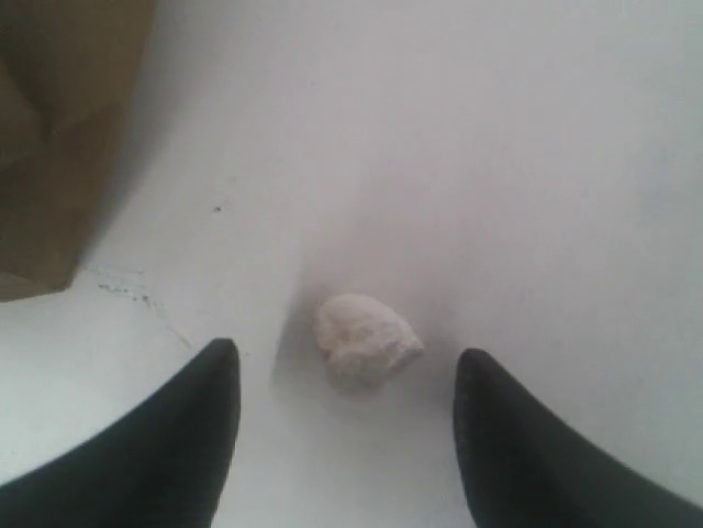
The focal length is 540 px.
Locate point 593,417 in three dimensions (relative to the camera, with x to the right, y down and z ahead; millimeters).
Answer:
(56, 41, 126)

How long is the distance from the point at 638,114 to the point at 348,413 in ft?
0.323

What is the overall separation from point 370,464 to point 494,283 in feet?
0.179

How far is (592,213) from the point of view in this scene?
127 mm

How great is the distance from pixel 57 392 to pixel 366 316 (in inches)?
3.50

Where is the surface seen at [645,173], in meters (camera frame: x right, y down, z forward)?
(0.067, -0.016, 0.125)

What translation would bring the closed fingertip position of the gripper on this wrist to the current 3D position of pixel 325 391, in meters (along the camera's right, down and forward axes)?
(-0.006, 0.006, 0.017)

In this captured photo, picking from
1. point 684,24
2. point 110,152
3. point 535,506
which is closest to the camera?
point 535,506

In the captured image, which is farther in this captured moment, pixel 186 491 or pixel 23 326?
pixel 23 326

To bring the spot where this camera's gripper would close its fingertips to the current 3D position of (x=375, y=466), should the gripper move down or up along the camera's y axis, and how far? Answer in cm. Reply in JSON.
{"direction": "down", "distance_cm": 2.4}

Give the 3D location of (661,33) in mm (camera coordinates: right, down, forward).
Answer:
(71, -47, 124)

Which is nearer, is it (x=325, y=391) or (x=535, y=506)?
(x=535, y=506)

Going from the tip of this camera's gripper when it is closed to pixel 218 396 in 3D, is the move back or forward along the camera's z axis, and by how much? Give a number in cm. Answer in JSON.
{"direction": "back", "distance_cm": 2.0}

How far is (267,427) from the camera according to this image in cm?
14.0

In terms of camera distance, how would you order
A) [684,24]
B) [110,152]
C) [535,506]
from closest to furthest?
[535,506], [684,24], [110,152]

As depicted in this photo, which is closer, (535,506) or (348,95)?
(535,506)

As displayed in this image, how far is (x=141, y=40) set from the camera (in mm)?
143

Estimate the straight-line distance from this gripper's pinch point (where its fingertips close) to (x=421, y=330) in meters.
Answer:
0.024

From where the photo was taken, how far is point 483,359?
0.363 ft

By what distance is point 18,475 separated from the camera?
0.503 ft

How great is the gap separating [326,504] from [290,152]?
0.090 metres

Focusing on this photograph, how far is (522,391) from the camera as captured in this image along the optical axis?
0.321ft

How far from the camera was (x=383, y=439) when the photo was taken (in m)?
0.135

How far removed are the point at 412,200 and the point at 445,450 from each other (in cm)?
6.1

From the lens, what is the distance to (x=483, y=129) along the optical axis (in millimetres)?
131

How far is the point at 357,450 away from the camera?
0.136 meters

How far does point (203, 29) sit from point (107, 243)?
0.063 metres
